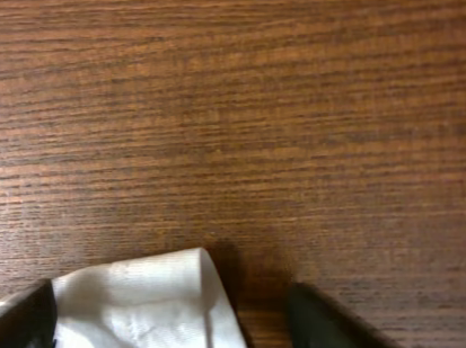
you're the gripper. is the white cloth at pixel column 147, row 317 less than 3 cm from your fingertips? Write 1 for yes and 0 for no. 1
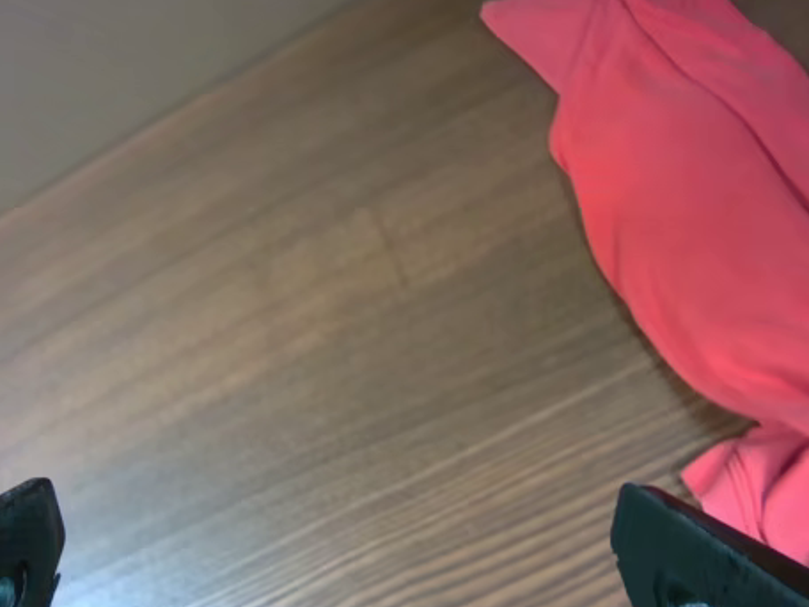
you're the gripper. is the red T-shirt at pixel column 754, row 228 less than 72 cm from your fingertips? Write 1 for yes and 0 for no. 1
